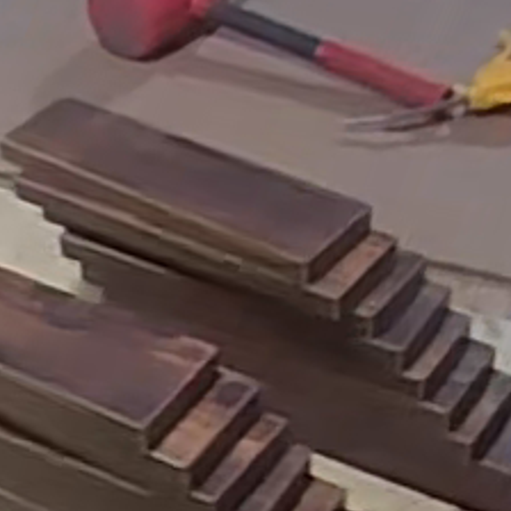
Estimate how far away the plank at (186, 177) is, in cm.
78.8
